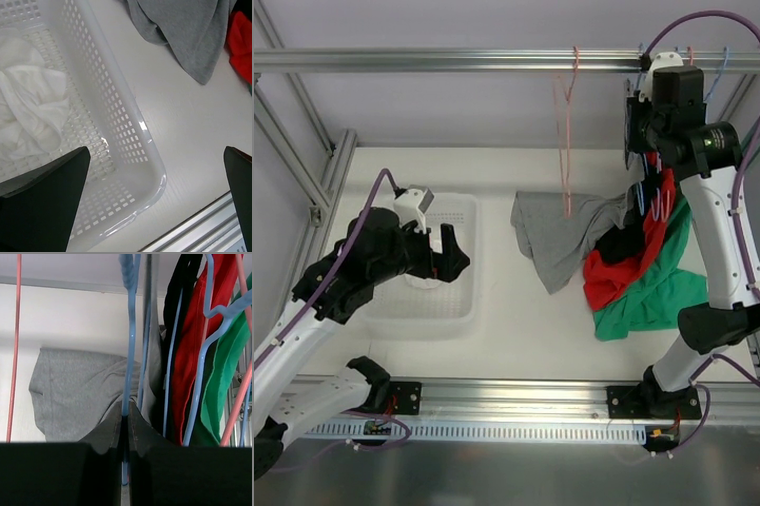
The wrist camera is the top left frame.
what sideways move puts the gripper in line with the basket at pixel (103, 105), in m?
I'd say 0.081 metres left.
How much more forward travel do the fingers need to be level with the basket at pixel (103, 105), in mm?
About 162 millimetres.
